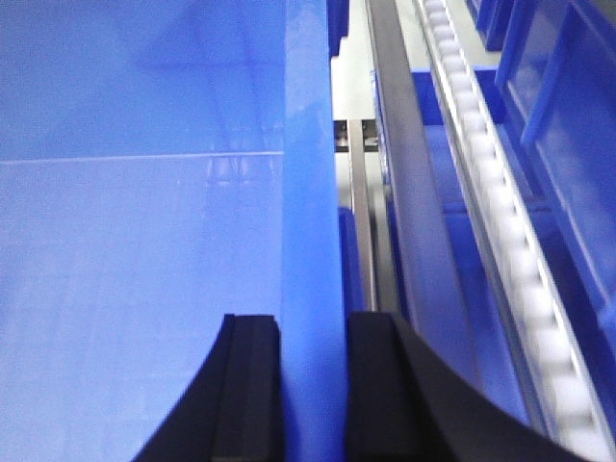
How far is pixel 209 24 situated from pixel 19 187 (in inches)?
7.52

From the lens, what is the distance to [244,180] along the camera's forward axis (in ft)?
1.080

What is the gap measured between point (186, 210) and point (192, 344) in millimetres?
85

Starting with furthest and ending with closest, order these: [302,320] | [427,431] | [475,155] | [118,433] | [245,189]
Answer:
1. [475,155]
2. [245,189]
3. [118,433]
4. [302,320]
5. [427,431]

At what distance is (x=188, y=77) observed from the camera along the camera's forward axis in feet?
0.905

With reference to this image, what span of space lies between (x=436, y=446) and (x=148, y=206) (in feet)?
0.877

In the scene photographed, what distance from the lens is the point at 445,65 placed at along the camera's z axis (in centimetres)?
54.9

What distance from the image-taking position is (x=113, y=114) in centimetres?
29.5

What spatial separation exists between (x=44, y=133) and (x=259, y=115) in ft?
0.455

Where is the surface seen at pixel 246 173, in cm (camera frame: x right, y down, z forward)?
(-4.2, -3.2, 33.3)

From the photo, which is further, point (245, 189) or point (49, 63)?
point (245, 189)

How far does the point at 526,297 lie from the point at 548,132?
17.4 cm

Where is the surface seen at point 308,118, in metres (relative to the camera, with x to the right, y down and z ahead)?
(0.001, -0.032, 0.149)

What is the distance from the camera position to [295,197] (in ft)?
0.376

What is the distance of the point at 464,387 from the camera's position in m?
0.080

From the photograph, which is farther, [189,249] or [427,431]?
[189,249]

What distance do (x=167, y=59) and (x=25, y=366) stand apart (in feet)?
0.639

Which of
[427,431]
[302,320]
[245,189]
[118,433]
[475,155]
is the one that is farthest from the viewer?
[475,155]

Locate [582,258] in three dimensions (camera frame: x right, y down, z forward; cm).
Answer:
(22.9, 3.3, 39.1)

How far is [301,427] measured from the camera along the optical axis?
93mm

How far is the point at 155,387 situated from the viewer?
26.6 centimetres

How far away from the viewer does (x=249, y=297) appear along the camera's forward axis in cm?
29.6
